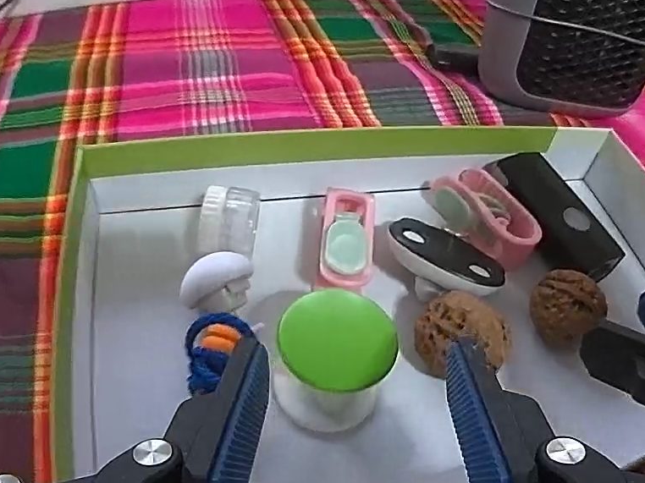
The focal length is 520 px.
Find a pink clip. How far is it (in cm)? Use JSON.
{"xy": [509, 237], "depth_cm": 19.6}
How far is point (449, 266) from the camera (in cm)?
17.4
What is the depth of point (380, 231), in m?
0.210
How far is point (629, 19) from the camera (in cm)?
24.8
